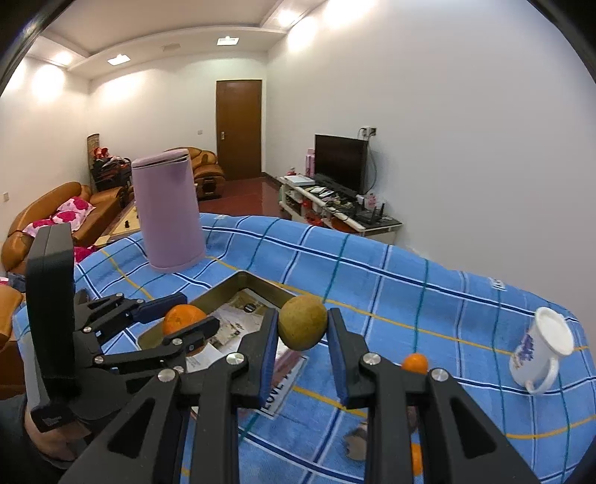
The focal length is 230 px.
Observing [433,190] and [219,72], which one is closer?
[433,190]

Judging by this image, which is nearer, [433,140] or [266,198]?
[433,140]

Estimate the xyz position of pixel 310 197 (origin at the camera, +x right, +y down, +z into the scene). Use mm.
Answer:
(83, -516, 1955)

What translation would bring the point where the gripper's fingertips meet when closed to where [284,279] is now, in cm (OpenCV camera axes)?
(-3.0, 0.2, 26.4)

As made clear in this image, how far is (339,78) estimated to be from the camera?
1700 mm

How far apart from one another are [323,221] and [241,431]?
177.1 centimetres

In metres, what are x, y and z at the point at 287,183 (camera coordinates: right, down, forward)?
(-0.142, -0.783, 2.372)

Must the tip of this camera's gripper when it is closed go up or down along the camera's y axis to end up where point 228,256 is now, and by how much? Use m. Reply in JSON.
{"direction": "up", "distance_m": 0.037}

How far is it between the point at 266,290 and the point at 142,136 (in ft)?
14.588

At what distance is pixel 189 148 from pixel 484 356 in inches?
169.24

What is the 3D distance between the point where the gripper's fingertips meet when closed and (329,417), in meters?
0.154

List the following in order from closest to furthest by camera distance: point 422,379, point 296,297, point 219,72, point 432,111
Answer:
1. point 422,379
2. point 296,297
3. point 432,111
4. point 219,72

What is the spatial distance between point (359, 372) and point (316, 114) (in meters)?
2.732

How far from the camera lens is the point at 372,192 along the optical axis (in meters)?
1.751

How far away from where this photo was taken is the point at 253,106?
11.875ft

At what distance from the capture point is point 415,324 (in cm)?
31.5

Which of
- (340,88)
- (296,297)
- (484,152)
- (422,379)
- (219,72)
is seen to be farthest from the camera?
(219,72)

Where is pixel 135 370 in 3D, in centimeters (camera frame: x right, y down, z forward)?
(-10.9, 7.5, 10.7)

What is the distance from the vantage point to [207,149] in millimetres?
3685

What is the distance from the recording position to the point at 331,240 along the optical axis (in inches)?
16.41

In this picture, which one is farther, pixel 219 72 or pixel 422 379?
pixel 219 72

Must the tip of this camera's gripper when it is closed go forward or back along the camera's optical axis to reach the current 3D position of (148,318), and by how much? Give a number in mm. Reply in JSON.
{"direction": "forward", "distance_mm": 37}

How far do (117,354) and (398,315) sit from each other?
359 millimetres

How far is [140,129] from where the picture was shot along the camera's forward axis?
288.7 centimetres

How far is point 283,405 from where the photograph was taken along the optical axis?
21.0 cm

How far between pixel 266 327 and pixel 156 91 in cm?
470.1

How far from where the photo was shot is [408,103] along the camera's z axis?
117.8cm
